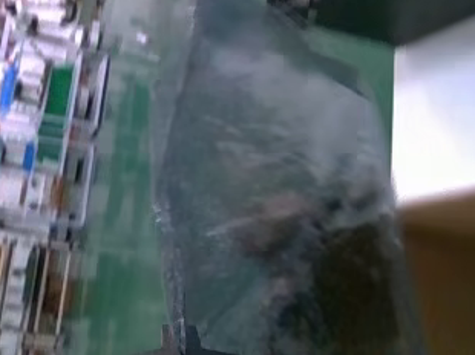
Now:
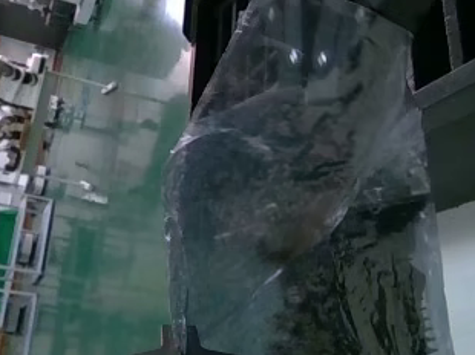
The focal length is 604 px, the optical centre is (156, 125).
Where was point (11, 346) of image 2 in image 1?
[71, 193]
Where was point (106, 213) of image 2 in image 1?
[163, 66]
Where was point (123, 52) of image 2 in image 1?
out of view
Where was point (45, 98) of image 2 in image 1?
out of view
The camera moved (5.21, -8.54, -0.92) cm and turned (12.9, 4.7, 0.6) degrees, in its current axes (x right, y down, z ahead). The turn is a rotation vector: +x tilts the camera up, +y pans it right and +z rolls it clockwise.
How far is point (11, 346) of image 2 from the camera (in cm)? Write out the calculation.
Same point in image 1: (71, 193)
Lens distortion: small
With the camera's turn undone = (71, 193) rotated by (-12.9, -4.7, -0.6) degrees = (15, 340)
Shift in y = 340 - 346 = -6 px, too small to triangulate
Depth by eye ≈ 647.0 cm
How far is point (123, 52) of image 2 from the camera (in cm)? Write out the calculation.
Same point in image 1: out of view, so can't triangulate
Depth by eye ≈ 544.5 cm
